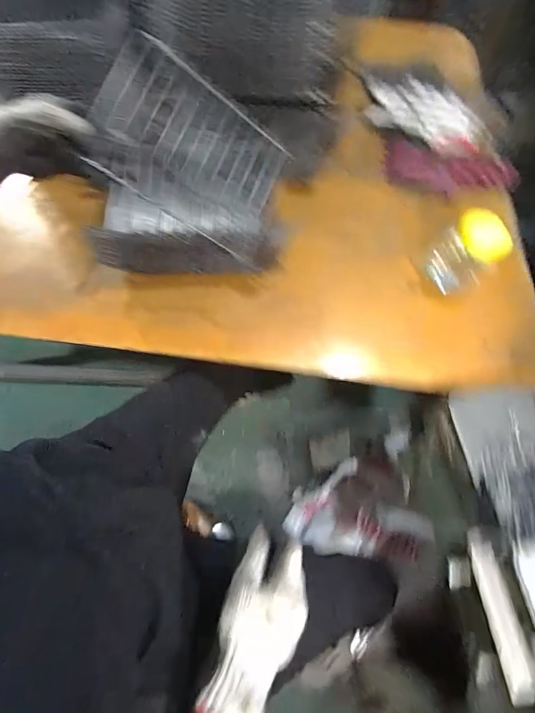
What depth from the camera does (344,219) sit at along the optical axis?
733mm

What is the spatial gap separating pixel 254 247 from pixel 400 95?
0.54 meters

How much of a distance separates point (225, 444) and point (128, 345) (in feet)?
2.41

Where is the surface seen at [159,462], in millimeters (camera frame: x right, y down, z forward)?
(-147, 141, 500)

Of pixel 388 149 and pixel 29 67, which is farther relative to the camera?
pixel 388 149

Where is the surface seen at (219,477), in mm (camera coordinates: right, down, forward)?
(-154, 371, 1177)

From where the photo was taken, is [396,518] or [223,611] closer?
[223,611]

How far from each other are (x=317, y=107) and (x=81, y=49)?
39.5 cm

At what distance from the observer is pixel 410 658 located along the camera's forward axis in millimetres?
901

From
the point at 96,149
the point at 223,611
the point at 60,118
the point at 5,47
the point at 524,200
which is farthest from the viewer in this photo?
the point at 524,200

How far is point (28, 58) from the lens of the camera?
1.865 ft

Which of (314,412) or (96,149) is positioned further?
(314,412)

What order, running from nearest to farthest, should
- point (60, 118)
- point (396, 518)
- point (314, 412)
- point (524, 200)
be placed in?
point (60, 118), point (396, 518), point (314, 412), point (524, 200)

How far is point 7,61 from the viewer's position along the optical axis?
573 mm

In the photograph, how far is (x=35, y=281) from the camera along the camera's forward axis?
607 millimetres

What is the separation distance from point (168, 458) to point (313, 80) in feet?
2.04

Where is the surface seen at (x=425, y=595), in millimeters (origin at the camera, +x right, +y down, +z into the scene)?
(364, 556, 946)

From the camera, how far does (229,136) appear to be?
19.99 inches

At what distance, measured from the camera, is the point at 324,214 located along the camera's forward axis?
28.72 inches

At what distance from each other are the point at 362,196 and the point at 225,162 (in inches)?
13.70

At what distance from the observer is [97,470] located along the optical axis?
1.320ft

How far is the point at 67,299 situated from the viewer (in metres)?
0.59

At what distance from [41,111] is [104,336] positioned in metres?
0.30
